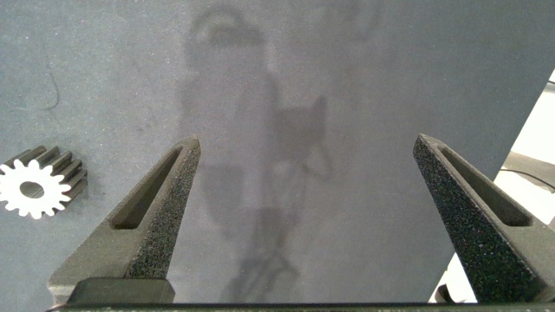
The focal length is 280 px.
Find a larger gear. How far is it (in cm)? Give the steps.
Pixel: (43, 181)
Edge pixels: (43, 146), (43, 213)
Span in the image = 213 − 146 = 67 px
Real span ≈ 5.3 cm
Depth = focal length × real span / span in the image = 280 × 5.3 / 67 = 22.1 cm
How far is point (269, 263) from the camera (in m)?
0.324
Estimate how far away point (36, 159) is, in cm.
20.5
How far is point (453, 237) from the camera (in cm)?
9.6
